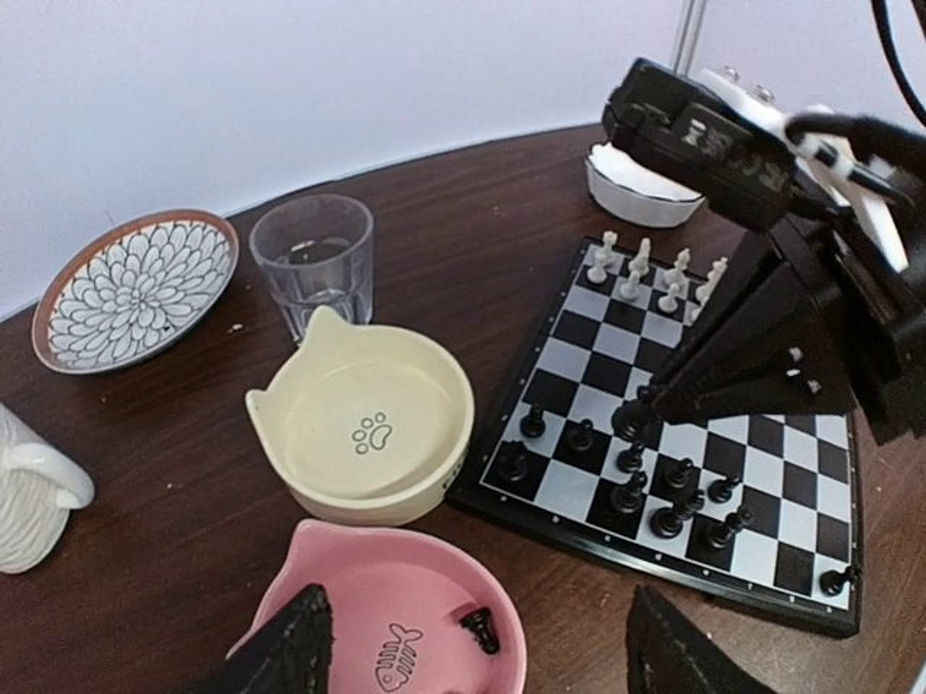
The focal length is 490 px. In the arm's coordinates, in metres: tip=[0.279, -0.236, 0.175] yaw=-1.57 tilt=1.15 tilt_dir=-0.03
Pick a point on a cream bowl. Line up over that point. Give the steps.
Cream bowl: at (360, 427)
Where the gripper would land: (458, 673)
Gap right in the image ~ -0.066 m
Gap up in the image ~ 0.144 m
Image right, in the arm's axes = (cos(yaw), sin(yaw)) = (cos(-1.57), sin(-1.57)) = (0.001, -1.000)
Image up, in the arm's axes = (-sin(yaw), cos(yaw)) = (1.000, 0.001)
Move = gap right * image right + gap up * image up = -0.066 * (0.001, -1.000) + 0.144 * (1.000, 0.001) = (0.144, 0.066) m
Goal = tip + move = (0.279, -0.236) + (0.144, 0.066) = (0.423, -0.170) m
Length of the move = sqrt(0.144**2 + 0.066**2) = 0.158 m
Already lined up (within 0.02 m)? 0.158 >= 0.02, so no
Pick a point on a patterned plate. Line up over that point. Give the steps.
Patterned plate: at (138, 286)
Where the gripper would land: (458, 673)
Gap right in the image ~ -0.309 m
Gap up in the image ~ 0.272 m
Image right, in the arm's axes = (cos(yaw), sin(yaw)) = (cos(-1.57), sin(-1.57)) = (0.001, -1.000)
Image up, in the arm's axes = (-sin(yaw), cos(yaw)) = (1.000, 0.001)
Move = gap right * image right + gap up * image up = -0.309 * (0.001, -1.000) + 0.272 * (1.000, 0.001) = (0.272, 0.309) m
Goal = tip + move = (0.279, -0.236) + (0.272, 0.309) = (0.551, 0.073) m
Length of the move = sqrt(0.272**2 + 0.309**2) = 0.412 m
Already lined up (within 0.02 m)? 0.412 >= 0.02, so no
